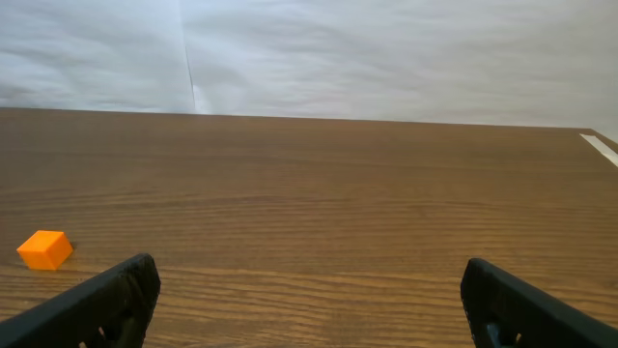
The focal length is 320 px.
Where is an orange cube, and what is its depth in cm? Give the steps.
Position in the image: (45, 249)
Opposite edges: (33, 234), (59, 265)
Size in the image = sqrt((59 - 33)^2 + (265 - 234)^2) = 40 px
Physical size: about 4.0 cm
Depth = focal length * physical size / size in the image = 320 * 4.0 / 40 = 32.0 cm
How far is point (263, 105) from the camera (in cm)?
62.5
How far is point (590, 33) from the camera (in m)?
0.536
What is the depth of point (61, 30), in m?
0.557
